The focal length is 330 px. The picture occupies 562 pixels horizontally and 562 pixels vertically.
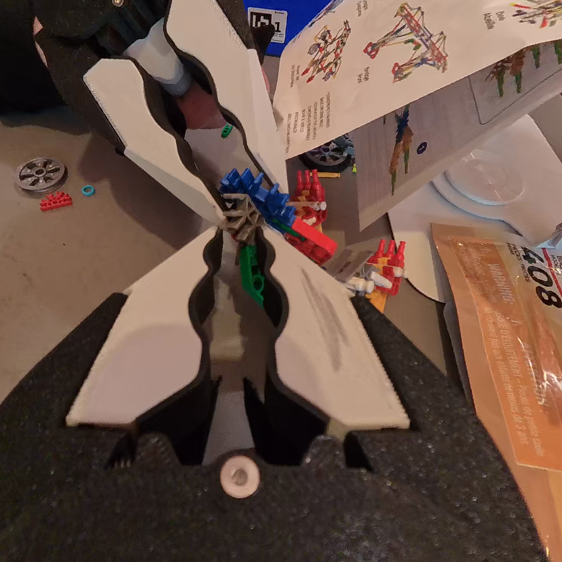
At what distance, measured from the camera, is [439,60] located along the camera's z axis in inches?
5.31

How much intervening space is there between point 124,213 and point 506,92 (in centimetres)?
23.9

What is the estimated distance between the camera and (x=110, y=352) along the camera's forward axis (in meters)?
0.073

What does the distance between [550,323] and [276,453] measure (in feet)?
0.618

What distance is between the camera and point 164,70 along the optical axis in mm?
162

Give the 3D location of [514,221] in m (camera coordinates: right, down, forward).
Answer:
(0.176, -0.048, 0.278)

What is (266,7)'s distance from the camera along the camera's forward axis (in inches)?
12.40

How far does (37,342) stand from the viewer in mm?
189

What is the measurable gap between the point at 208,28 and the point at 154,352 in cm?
13.9

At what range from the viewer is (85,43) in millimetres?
138

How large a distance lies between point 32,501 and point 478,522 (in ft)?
0.225

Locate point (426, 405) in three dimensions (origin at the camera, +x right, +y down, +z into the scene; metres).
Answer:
(0.028, 0.024, 0.072)

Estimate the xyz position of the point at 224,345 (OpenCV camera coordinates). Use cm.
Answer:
(-3.8, 4.0, 20.9)

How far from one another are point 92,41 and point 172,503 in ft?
0.619

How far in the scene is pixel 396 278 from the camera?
21.5cm

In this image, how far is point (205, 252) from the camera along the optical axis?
0.365 feet

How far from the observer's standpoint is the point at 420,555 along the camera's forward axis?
0.048 meters
